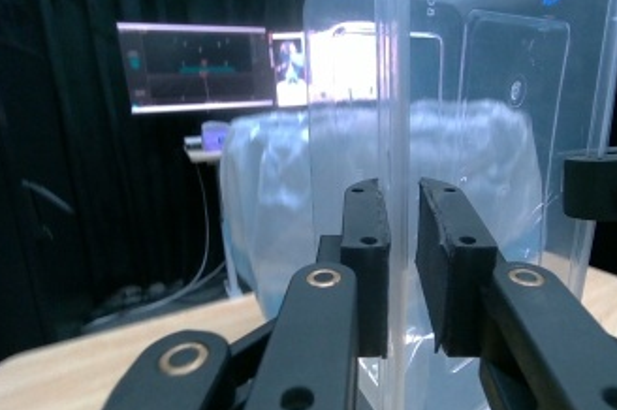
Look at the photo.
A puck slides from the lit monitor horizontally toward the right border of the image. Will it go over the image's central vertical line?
yes

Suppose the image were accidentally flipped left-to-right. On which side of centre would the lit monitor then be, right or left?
right

